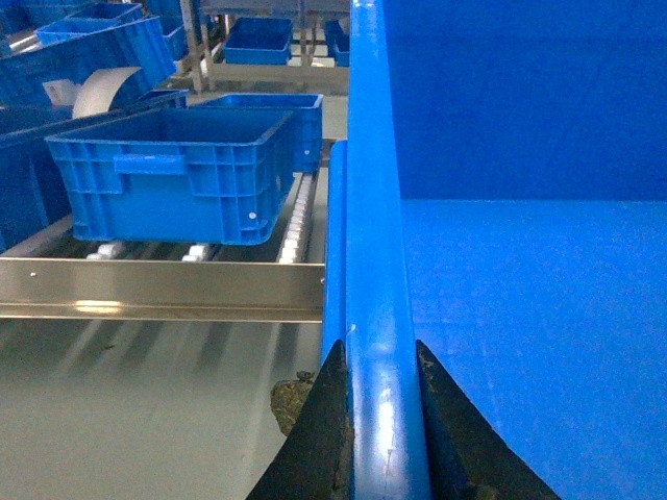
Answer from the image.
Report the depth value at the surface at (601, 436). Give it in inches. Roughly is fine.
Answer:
Roughly 9 inches.
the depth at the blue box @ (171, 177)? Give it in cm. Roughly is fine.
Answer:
Roughly 64 centimeters.
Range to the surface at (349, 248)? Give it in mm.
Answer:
About 109 millimeters.
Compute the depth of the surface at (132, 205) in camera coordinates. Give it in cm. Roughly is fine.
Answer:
Depth: 66 centimeters.
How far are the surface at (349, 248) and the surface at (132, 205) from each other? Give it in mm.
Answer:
About 651 millimeters apart.
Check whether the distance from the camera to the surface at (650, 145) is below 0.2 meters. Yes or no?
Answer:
No.
